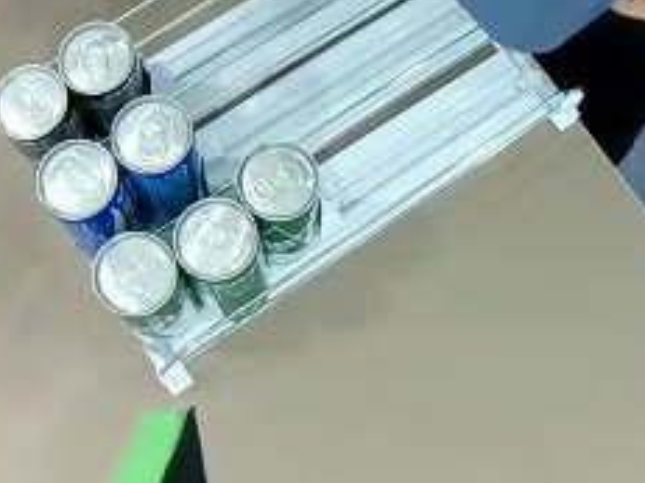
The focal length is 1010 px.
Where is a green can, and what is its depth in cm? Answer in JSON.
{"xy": [277, 177], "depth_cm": 61.4}
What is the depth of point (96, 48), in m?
0.637
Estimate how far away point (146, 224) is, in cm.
69.3
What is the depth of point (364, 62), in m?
0.789
